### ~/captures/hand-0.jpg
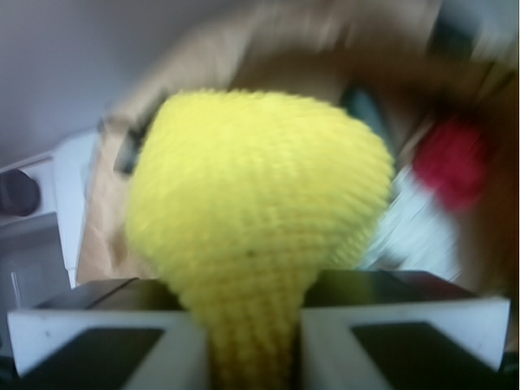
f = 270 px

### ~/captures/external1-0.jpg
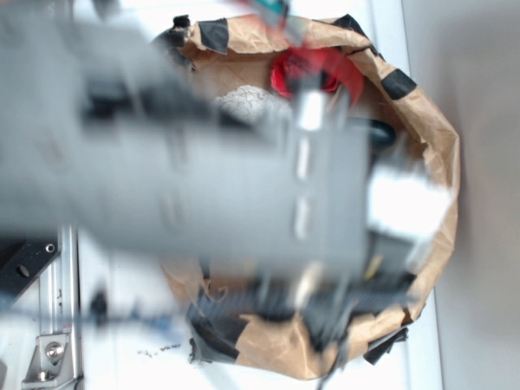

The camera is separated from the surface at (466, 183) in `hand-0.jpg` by 16.2 cm.
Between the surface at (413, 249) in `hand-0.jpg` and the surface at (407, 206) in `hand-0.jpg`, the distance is 2.8 cm.
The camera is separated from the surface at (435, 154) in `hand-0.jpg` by 17.2 cm.
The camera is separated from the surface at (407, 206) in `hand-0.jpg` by 17.4 cm.
